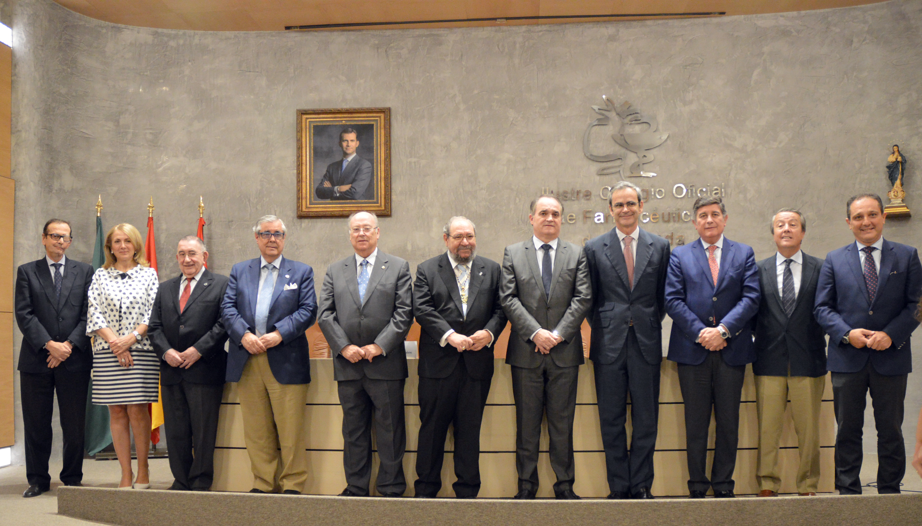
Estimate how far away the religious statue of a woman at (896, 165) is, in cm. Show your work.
Edge pixels: (897, 144), (891, 184)
Physical span ≈ 35.4 cm
Span in the image = √((897 − 891)² + (184 − 144)²) = 40 px
Focal length ≈ 660 px
Distance from the camera = focal length × physical span ÷ span in the image = 660 × 35.4 ÷ 40 = 584.1 cm
